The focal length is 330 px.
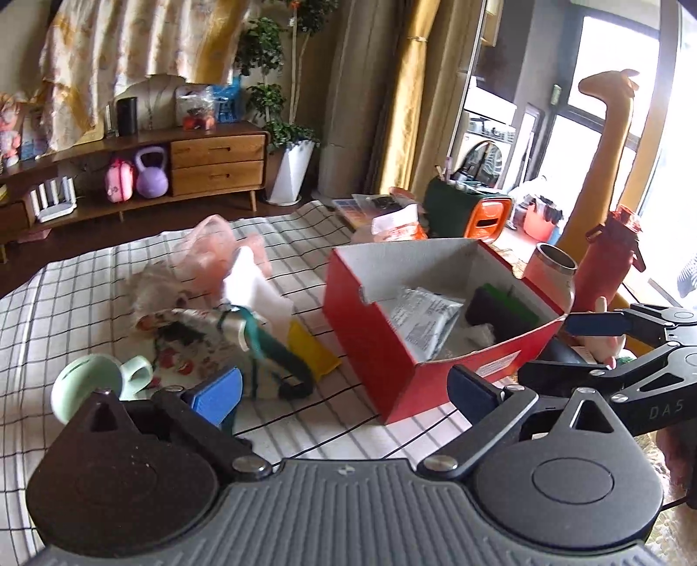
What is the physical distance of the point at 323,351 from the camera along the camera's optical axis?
0.406 m

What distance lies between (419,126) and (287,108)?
0.764 metres

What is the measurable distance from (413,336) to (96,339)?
1.413 feet

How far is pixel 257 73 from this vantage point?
1490mm

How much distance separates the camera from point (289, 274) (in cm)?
53.8

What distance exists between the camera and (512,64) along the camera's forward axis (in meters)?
1.781

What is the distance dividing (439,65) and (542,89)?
1358mm

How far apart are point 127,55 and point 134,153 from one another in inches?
21.47

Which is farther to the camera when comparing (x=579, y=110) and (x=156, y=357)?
(x=579, y=110)

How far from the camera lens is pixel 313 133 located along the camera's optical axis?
183.4cm

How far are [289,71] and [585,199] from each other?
1.602m

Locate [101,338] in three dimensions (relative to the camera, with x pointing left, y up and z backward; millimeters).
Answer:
(335, -67, -353)

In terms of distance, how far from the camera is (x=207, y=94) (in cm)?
133.0

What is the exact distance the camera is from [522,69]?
173.9 centimetres

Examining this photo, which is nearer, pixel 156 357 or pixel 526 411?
pixel 526 411

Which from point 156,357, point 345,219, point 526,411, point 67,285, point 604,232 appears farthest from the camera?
point 345,219

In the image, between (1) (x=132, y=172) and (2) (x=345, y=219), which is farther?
(1) (x=132, y=172)

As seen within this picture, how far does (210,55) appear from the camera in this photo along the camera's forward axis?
129.4 cm

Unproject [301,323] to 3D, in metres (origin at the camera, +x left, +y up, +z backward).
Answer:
(0.061, -0.047, -0.453)

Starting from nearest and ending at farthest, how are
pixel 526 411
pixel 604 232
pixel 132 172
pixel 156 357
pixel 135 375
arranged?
pixel 526 411
pixel 135 375
pixel 156 357
pixel 604 232
pixel 132 172

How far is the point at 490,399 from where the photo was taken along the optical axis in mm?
98

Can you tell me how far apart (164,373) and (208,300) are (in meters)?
0.156

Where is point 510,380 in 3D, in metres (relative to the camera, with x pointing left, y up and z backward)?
(-0.241, -0.132, -0.419)
